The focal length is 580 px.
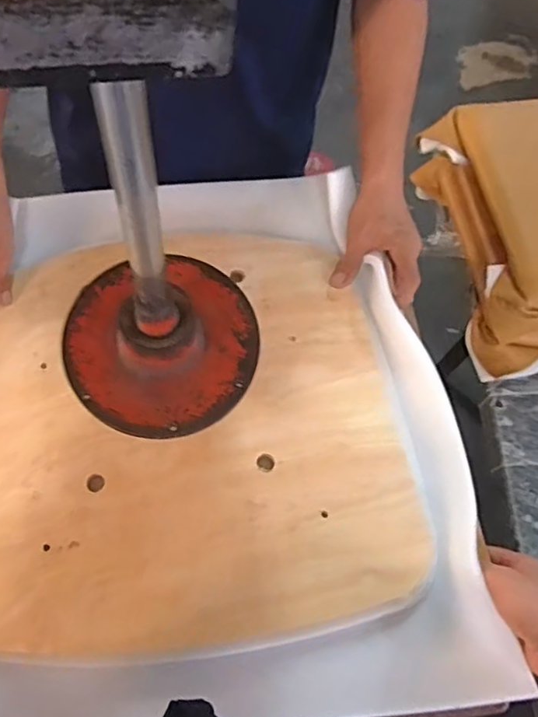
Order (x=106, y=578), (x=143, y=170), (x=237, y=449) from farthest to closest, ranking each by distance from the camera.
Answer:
(x=237, y=449) > (x=106, y=578) > (x=143, y=170)

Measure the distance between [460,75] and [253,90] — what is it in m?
2.113

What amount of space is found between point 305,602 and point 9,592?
0.899ft

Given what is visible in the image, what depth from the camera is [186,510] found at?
54.1 cm

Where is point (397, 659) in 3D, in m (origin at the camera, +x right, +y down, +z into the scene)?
(0.119, 0.280, 0.533)

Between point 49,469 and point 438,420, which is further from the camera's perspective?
point 438,420

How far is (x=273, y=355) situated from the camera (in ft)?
2.018

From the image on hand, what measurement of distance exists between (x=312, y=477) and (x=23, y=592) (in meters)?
0.296

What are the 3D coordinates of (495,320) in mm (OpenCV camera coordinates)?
(377, -61, 1027)

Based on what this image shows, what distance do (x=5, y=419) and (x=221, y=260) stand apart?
0.969 feet

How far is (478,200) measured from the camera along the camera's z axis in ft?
3.627

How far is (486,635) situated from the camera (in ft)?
1.774

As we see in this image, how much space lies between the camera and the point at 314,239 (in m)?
0.706

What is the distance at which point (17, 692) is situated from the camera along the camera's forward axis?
489mm

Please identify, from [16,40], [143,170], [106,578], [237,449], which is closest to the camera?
[16,40]

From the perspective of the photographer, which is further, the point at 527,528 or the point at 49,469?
the point at 527,528

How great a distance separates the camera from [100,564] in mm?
519

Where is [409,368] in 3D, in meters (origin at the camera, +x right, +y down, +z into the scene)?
(0.147, 0.013, 0.634)

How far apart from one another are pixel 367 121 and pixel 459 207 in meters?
0.557

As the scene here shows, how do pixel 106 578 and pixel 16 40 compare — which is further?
pixel 106 578

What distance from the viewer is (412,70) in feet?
2.235

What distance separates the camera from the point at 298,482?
0.573 m

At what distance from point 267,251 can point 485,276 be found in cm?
54.3
